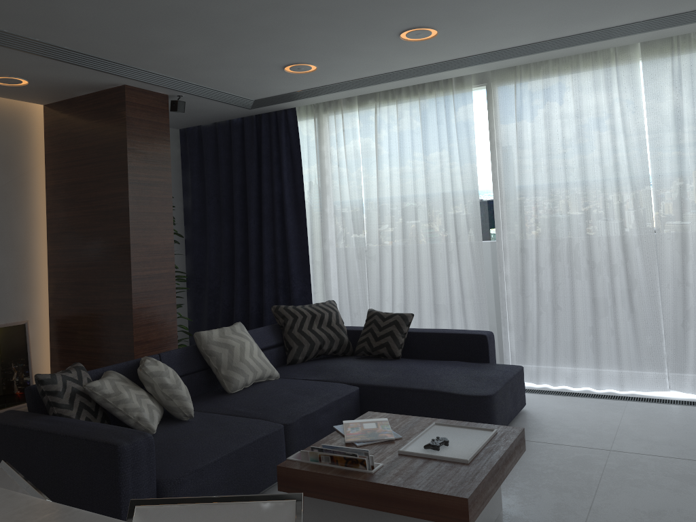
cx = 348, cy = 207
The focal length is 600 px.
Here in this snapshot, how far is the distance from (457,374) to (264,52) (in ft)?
8.29

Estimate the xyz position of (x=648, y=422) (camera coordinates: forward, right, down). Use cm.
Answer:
(374, 187, 134)

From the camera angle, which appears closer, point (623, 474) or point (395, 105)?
point (623, 474)

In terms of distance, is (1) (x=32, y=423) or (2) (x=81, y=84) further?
(2) (x=81, y=84)

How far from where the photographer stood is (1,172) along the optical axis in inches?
197

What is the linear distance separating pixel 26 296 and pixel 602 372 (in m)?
4.71

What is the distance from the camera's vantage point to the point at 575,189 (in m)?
4.66

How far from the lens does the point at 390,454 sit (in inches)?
97.8

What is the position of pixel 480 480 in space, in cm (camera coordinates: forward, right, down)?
(218, 48, 99)

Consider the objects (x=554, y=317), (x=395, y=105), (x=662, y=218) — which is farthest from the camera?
(x=395, y=105)

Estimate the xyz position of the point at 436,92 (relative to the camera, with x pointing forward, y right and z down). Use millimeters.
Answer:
(5243, 775, -1007)

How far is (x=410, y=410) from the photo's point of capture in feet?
12.2

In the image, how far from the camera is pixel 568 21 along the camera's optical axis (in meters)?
3.84

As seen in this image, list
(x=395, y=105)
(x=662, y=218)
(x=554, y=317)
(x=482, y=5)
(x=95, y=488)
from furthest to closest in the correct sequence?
(x=395, y=105)
(x=554, y=317)
(x=662, y=218)
(x=482, y=5)
(x=95, y=488)

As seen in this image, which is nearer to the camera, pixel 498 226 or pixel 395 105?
pixel 498 226

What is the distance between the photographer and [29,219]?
5.19 metres

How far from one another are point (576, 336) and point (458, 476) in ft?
8.89

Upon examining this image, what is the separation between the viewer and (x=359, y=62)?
4.48 metres

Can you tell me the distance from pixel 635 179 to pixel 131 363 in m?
3.67

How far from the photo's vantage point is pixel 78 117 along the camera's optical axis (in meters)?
5.01

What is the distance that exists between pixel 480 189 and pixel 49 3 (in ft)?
11.4

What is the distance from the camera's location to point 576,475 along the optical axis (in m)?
3.00

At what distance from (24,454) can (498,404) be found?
8.19 ft
